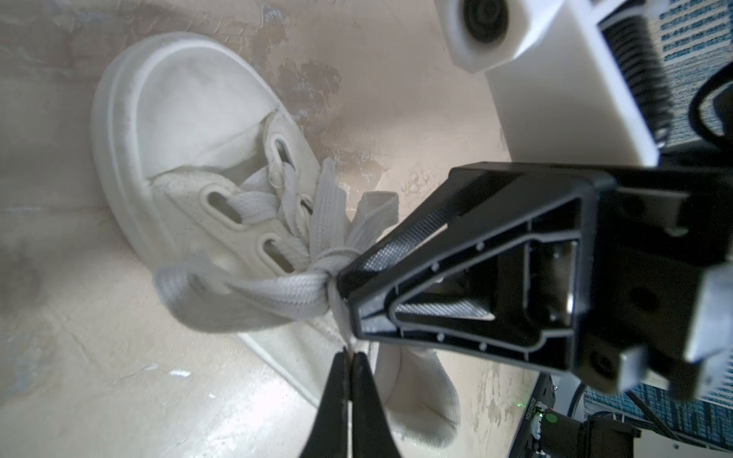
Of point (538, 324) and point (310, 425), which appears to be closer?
point (538, 324)

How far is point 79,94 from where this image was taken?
0.122 m

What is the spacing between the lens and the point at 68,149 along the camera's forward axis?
0.391 ft

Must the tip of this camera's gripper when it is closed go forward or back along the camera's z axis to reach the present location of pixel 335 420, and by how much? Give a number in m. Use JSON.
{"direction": "back", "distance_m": 0.030}

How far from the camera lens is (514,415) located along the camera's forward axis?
404mm

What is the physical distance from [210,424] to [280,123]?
0.165 metres

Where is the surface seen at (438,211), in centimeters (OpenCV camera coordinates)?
(3.6, -0.4, 10.8)

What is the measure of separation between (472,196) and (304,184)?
80 millimetres

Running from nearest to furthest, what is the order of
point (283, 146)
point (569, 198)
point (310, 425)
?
point (569, 198) < point (283, 146) < point (310, 425)

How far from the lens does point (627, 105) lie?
0.261 feet

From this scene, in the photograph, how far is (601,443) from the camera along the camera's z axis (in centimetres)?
34.8

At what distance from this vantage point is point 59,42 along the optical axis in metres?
0.119

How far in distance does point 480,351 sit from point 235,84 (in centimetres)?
14.5

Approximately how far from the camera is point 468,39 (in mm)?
95

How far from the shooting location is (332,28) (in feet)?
0.723

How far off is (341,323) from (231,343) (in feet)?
0.313

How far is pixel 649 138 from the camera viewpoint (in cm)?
8.2

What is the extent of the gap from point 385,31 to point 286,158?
21.3 centimetres

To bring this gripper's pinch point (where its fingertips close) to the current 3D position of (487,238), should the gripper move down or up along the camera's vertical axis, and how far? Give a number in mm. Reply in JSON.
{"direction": "up", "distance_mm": 46}

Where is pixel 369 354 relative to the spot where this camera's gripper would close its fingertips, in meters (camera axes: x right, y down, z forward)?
(0.008, 0.004, 0.018)

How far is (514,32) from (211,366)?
7.92 inches

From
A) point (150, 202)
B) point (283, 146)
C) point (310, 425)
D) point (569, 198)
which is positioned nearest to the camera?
point (569, 198)

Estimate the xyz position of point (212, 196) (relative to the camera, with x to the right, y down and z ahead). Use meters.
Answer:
(-0.061, -0.010, 0.111)

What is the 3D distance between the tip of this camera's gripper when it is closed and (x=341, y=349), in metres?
0.019

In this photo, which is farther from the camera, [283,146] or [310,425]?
[310,425]

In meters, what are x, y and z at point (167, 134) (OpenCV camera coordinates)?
(-0.074, -0.033, 0.103)

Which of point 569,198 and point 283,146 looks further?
point 283,146
